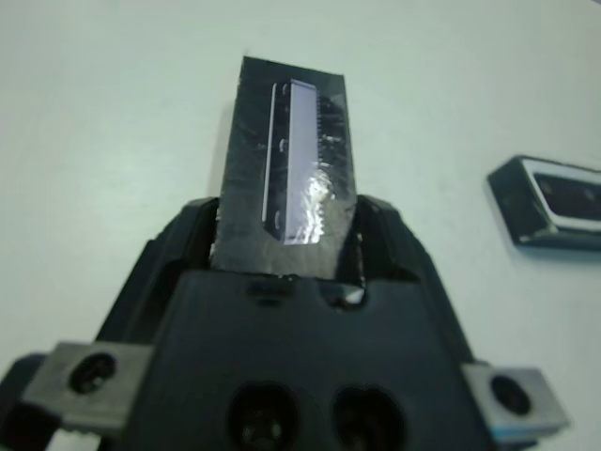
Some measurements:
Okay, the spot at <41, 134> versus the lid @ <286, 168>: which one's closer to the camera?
The lid @ <286, 168> sits closer.
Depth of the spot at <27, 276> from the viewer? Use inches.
I'd say 4.3 in.
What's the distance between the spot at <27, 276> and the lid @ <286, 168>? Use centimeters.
11.1 cm or so.
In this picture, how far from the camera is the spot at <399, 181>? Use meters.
The depth is 0.166 m.
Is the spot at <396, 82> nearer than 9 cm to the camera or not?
no
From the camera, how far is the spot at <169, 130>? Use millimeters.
The camera is 152 mm from the spot at <169, 130>.
